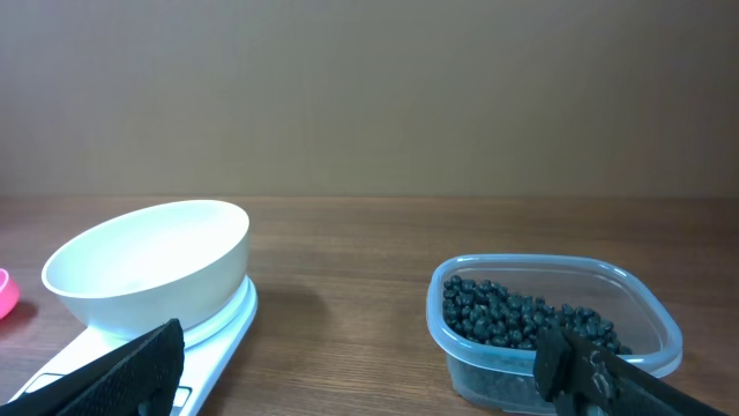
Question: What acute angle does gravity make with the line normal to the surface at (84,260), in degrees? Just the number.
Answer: 68

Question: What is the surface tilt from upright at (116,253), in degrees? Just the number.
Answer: 21

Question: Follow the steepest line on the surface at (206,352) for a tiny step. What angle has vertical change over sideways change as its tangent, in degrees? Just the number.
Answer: 13

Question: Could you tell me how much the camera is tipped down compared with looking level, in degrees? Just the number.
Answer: 26

